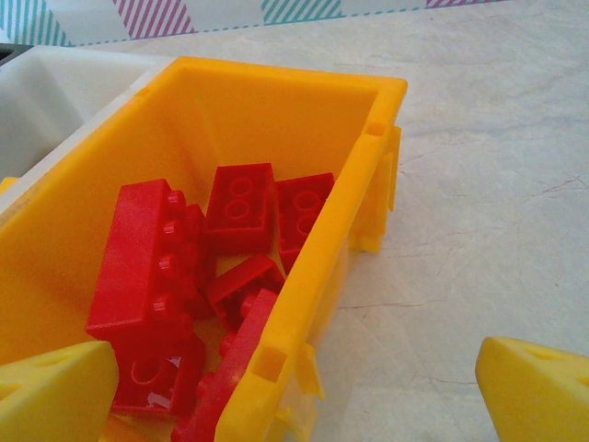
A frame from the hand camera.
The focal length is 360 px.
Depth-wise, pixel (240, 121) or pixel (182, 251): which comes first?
pixel (182, 251)
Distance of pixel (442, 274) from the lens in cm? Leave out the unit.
17.6
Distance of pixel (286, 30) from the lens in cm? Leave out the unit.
37.2
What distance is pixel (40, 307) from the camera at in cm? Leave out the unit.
14.0
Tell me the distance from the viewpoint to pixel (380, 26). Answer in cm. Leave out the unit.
34.8
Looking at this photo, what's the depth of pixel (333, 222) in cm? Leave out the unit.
10.7
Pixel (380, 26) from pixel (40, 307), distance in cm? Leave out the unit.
35.7
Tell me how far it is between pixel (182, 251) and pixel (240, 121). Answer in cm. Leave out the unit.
7.7
